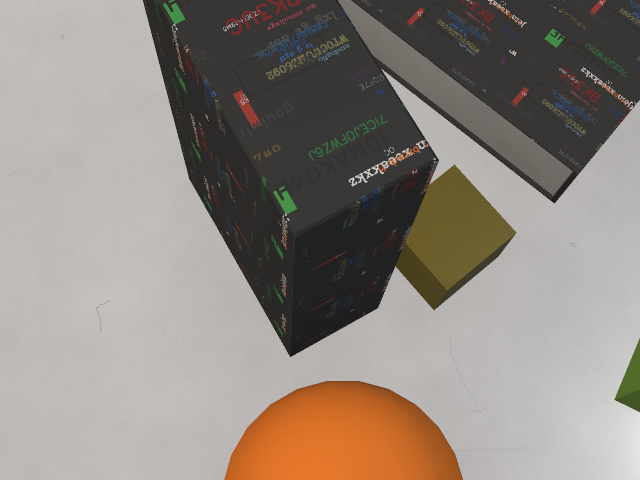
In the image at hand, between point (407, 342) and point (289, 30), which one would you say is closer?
point (289, 30)

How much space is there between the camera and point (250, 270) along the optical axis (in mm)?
377

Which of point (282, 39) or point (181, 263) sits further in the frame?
point (181, 263)

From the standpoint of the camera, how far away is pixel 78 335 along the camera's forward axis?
0.40 meters

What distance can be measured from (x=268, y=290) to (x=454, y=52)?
0.12 m

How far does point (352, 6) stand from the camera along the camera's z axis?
0.42 m

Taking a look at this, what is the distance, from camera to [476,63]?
1.316 ft

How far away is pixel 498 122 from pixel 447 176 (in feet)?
0.12

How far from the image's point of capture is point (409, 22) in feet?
1.33

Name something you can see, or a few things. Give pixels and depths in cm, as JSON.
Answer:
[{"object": "box", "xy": [294, 152], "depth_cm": 24.7}]

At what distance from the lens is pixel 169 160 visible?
0.42m

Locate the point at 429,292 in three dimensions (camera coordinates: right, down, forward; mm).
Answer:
(42, 20, 399)

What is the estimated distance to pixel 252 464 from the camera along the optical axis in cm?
33.0

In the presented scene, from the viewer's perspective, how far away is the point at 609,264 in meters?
0.42

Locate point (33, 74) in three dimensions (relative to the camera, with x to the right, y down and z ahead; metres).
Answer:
(-0.119, -0.068, 0.432)

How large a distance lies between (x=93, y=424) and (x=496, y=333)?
0.16m

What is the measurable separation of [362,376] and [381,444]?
7.9 centimetres

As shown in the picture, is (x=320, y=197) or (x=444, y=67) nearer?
(x=320, y=197)
